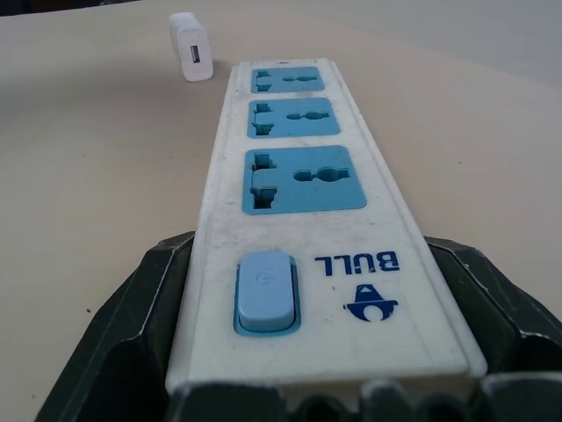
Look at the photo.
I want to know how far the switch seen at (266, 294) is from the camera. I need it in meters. 0.066 meters
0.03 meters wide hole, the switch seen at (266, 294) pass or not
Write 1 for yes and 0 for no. 1
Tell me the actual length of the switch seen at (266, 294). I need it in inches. 0.6 inches
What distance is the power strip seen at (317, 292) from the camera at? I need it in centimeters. 7.0 centimeters
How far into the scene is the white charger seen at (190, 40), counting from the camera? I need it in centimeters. 23.1 centimeters
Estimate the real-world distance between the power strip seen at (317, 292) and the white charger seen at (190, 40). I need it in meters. 0.217 meters
